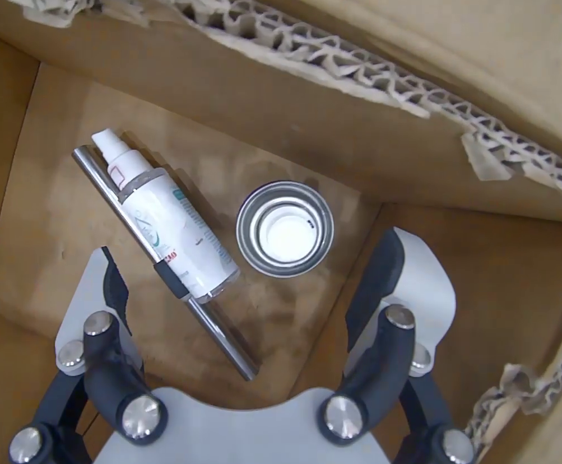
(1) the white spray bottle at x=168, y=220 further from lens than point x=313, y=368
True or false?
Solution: false
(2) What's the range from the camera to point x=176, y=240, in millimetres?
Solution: Approximately 181 millimetres.
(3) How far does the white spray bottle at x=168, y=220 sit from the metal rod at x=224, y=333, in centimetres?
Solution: Best guess: 10.5 centimetres.
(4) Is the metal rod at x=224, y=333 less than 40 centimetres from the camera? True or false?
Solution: true
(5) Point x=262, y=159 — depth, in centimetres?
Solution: Approximately 21.7 centimetres.
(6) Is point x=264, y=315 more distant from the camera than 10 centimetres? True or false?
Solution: true
